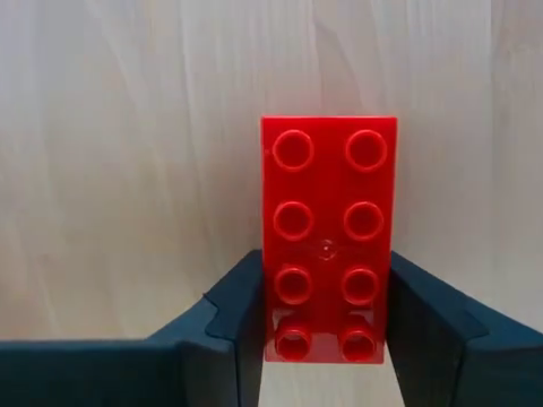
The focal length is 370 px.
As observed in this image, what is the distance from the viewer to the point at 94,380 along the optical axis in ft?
0.12

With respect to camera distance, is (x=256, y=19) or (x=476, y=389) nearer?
(x=476, y=389)

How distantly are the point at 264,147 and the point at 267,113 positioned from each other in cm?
2.5

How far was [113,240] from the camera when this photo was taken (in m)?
0.11

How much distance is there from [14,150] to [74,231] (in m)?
0.03

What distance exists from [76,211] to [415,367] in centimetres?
10.2

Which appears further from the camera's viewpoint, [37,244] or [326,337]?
[37,244]

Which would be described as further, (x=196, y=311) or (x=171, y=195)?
(x=171, y=195)

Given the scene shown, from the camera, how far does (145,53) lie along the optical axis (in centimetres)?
10.3

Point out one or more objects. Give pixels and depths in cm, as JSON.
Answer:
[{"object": "red block", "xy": [328, 231], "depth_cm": 8.6}]

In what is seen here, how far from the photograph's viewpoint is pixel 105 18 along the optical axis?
10.1 cm

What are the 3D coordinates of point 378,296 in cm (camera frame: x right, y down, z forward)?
(2.6, 2.3, 8.8)

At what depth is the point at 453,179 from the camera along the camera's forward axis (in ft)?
0.36

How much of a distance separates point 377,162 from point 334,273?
28mm

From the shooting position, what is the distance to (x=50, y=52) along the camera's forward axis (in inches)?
4.07

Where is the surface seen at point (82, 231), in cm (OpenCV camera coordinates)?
(-5.8, 0.9, 11.4)

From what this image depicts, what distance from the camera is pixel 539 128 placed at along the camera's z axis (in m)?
0.11

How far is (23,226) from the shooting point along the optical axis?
0.373 ft
